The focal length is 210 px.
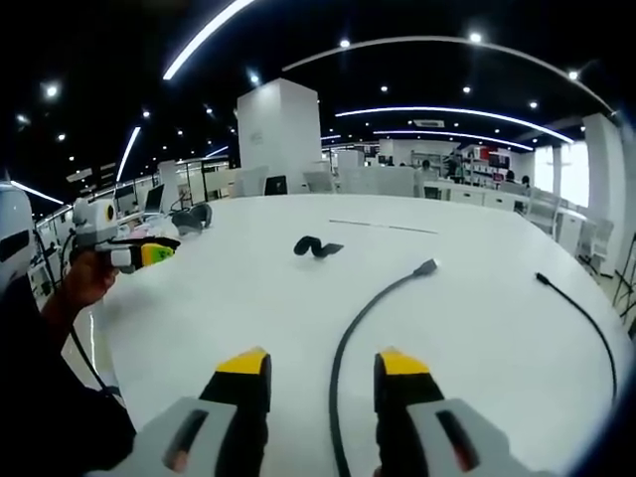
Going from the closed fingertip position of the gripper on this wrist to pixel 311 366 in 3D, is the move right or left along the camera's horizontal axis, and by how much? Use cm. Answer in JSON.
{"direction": "left", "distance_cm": 1.9}

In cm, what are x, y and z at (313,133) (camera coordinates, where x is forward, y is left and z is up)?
(315.0, 12.1, 202.1)

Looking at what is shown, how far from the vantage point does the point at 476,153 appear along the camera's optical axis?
162.08 inches

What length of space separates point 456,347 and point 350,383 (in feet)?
0.332

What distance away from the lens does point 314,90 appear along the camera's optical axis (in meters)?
2.912

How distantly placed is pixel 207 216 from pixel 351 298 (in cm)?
62.3

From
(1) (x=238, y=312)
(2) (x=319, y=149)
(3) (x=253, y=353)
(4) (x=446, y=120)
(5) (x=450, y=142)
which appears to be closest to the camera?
(3) (x=253, y=353)

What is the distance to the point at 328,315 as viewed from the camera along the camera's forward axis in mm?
211

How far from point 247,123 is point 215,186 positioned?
3.127 meters

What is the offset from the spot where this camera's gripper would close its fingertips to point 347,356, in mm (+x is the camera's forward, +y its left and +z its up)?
(30, -11, -32)

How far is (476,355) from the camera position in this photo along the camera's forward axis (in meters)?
0.128

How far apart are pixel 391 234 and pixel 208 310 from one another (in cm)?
38.4

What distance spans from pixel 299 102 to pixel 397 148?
154.13 inches

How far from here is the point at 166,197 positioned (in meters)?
4.787

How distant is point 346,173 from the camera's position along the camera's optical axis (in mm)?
1236

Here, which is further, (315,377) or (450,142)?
(450,142)

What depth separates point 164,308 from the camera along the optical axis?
22.4cm

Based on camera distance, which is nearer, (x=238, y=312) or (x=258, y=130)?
(x=238, y=312)

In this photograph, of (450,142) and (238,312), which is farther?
(450,142)

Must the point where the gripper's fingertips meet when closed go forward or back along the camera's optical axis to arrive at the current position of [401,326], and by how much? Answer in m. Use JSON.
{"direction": "forward", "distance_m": 0.056}

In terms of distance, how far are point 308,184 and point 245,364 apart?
2.880m

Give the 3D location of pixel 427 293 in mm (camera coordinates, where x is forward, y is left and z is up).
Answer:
(226, -130, -51)

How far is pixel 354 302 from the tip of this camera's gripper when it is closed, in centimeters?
10.4

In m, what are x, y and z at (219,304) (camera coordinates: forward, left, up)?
(0.238, 0.130, -0.068)

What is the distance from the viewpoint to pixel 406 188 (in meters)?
1.085

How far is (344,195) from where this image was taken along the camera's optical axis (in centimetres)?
110.0

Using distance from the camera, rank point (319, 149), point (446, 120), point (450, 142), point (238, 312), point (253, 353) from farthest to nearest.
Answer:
point (450, 142) → point (446, 120) → point (319, 149) → point (238, 312) → point (253, 353)
